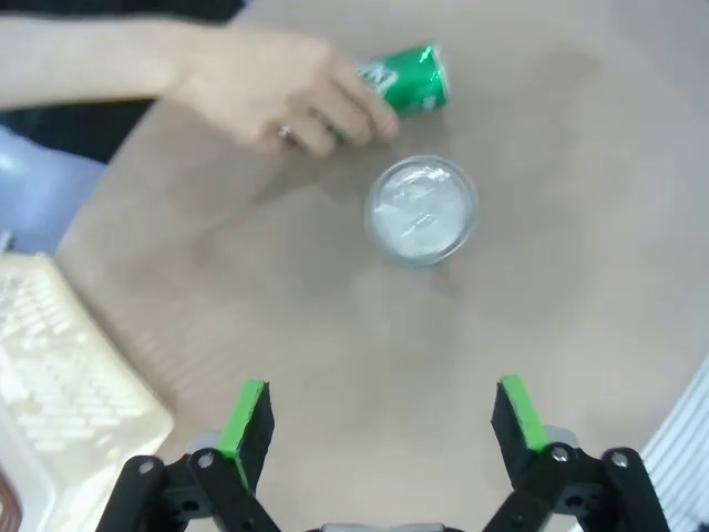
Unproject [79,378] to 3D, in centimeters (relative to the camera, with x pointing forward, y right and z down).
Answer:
(28.0, -23.6, 9.1)

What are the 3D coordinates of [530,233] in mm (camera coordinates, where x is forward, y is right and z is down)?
(310, 146, -33)

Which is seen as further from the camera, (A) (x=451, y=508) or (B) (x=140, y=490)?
(A) (x=451, y=508)

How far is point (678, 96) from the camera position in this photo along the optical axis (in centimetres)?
29.5

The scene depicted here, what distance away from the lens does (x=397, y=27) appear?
1.091 ft

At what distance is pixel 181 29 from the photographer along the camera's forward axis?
0.755ft

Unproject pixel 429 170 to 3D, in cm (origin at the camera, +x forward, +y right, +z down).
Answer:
(19.2, 3.7, -5.1)

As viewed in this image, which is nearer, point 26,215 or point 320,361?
point 320,361

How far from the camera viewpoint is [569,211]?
1.006ft

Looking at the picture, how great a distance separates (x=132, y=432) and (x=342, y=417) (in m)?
0.18

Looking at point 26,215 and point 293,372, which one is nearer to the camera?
point 293,372

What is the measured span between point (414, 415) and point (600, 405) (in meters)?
0.17

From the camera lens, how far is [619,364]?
29.5 centimetres

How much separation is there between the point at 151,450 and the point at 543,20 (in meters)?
0.57

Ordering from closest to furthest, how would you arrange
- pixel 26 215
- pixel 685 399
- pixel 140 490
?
pixel 140 490
pixel 685 399
pixel 26 215

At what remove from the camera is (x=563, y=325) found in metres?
0.30

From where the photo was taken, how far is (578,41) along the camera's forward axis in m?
0.31

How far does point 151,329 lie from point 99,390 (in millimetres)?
79

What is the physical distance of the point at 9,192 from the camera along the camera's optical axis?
140.8cm

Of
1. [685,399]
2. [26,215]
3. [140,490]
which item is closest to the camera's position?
[140,490]

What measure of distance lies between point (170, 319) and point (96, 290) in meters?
0.10

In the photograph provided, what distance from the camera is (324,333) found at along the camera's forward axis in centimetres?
32.6

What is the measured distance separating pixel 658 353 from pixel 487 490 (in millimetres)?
201
